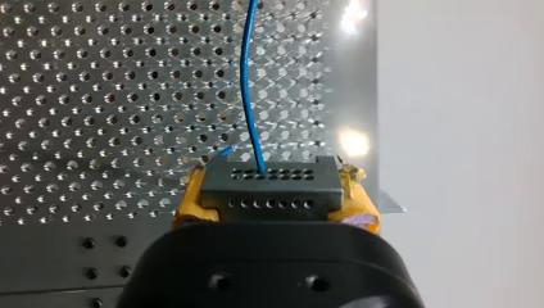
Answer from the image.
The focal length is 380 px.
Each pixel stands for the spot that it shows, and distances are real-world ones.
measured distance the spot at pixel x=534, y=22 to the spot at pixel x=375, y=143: 0.219 metres
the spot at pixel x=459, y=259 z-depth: 0.432 metres
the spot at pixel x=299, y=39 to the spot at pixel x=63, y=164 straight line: 0.248 metres
